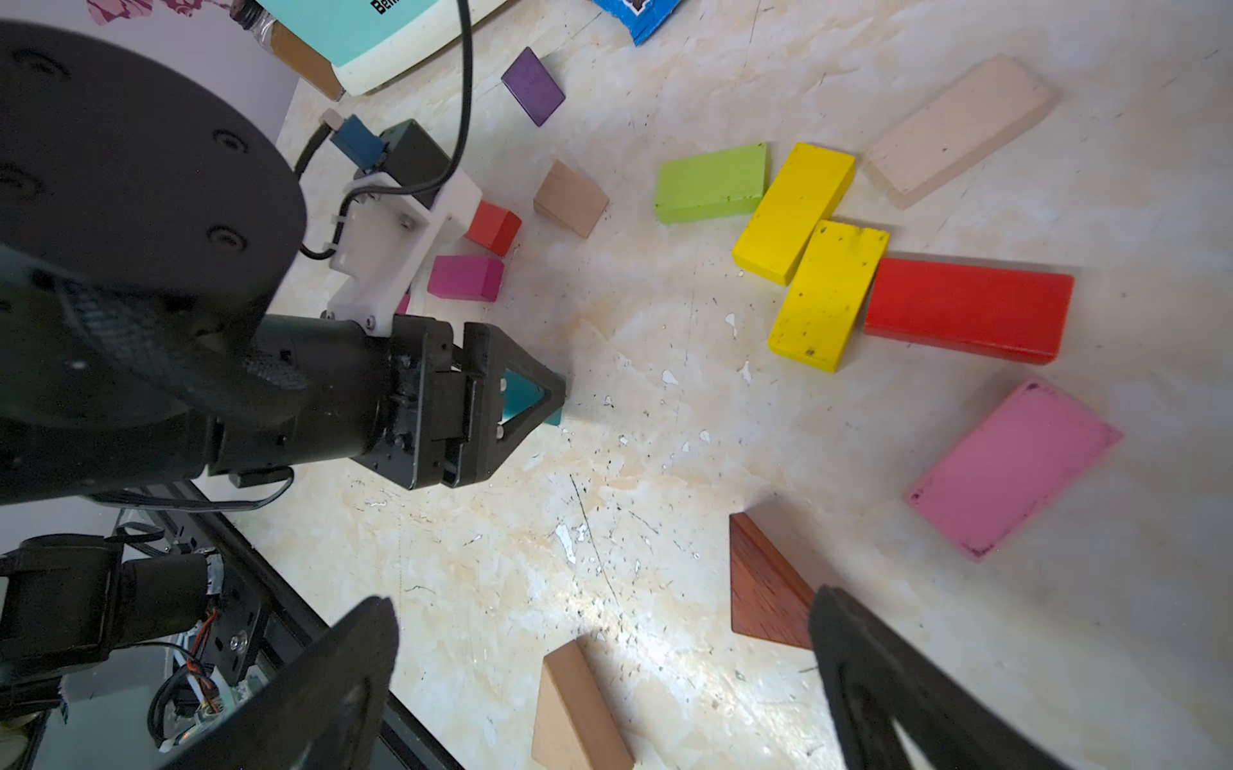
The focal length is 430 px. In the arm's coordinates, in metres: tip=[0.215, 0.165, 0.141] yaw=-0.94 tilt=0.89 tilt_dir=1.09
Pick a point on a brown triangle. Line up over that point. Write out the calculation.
Brown triangle: at (763, 588)
Spot straight below the gripper: (721, 571)
Gap right in the image ~ 0.016 m
Gap up in the image ~ -0.004 m
Image right, in the arm's axes = (cos(yaw), sin(yaw)) = (cos(-0.94), sin(-0.94)) = (0.590, -0.808)
Image up, in the arm's axes = (-sin(yaw), cos(yaw)) = (0.808, 0.590)
Move = gap right * image right + gap up * image up = 0.016 * (0.590, -0.808) + (-0.004) * (0.808, 0.590) = (0.006, -0.015) m
Goal = tip + move = (0.215, 0.165) + (0.006, -0.015) = (0.221, 0.150) m
Distance to move = sqrt(0.006**2 + (-0.015)**2) = 0.016 m
Lined up to begin with (within 0.02 m)? 0.016 < 0.02, so yes
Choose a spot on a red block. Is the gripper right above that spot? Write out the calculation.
Red block: at (967, 309)
Spot straight below the gripper: (721, 571)
Gap right in the image ~ 0.100 m
Gap up in the image ~ 0.093 m
Image right, in the arm's axes = (cos(yaw), sin(yaw)) = (cos(-0.94), sin(-0.94)) = (0.590, -0.808)
Image up, in the arm's axes = (-sin(yaw), cos(yaw)) = (0.808, 0.590)
Move = gap right * image right + gap up * image up = 0.100 * (0.590, -0.808) + 0.093 * (0.808, 0.590) = (0.134, -0.026) m
Goal = tip + move = (0.215, 0.165) + (0.134, -0.026) = (0.349, 0.139) m
Distance to move = sqrt(0.134**2 + (-0.026)**2) = 0.136 m
Lined up (within 0.02 m)? 0.136 >= 0.02, so no
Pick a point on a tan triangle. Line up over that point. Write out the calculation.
Tan triangle: at (573, 712)
Spot straight below the gripper: (721, 571)
Gap right in the image ~ -0.075 m
Gap up in the image ~ -0.060 m
Image right, in the arm's axes = (cos(yaw), sin(yaw)) = (cos(-0.94), sin(-0.94)) = (0.590, -0.808)
Image up, in the arm's axes = (-sin(yaw), cos(yaw)) = (0.808, 0.590)
Move = gap right * image right + gap up * image up = -0.075 * (0.590, -0.808) + (-0.060) * (0.808, 0.590) = (-0.093, 0.025) m
Goal = tip + move = (0.215, 0.165) + (-0.093, 0.025) = (0.122, 0.190) m
Distance to move = sqrt((-0.093)**2 + 0.025**2) = 0.096 m
Lined up to begin with (within 0.02 m)? 0.096 >= 0.02, so no
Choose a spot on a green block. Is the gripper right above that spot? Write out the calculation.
Green block: at (709, 181)
Spot straight below the gripper: (721, 571)
Gap right in the image ~ 0.006 m, ignoring height (the point only appears left of the landing spot because of the viewpoint)
Gap up in the image ~ 0.183 m
Image right, in the arm's axes = (cos(yaw), sin(yaw)) = (cos(-0.94), sin(-0.94)) = (0.590, -0.808)
Image up, in the arm's axes = (-sin(yaw), cos(yaw)) = (0.808, 0.590)
Move = gap right * image right + gap up * image up = 0.006 * (0.590, -0.808) + 0.183 * (0.808, 0.590) = (0.151, 0.103) m
Goal = tip + move = (0.215, 0.165) + (0.151, 0.103) = (0.366, 0.268) m
Distance to move = sqrt(0.151**2 + 0.103**2) = 0.183 m
Lined up (within 0.02 m)? 0.183 >= 0.02, so no
